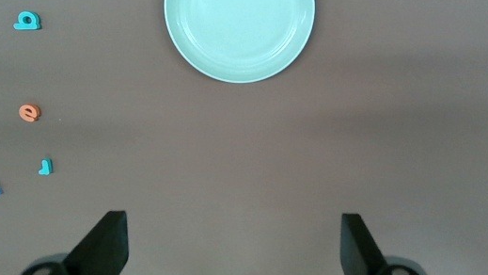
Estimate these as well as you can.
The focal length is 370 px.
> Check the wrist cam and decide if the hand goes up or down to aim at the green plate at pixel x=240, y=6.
up
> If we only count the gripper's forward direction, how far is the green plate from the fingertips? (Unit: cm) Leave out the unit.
35.3
